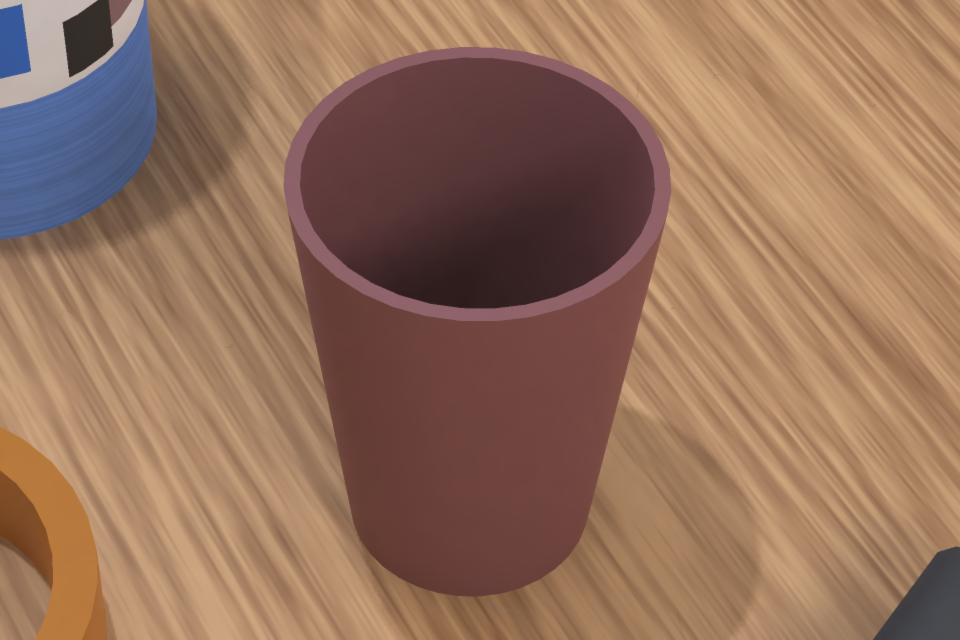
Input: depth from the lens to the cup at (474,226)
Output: 55.7 centimeters.
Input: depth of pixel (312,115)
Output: 51.9 centimeters.
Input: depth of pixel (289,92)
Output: 66.0 centimeters.
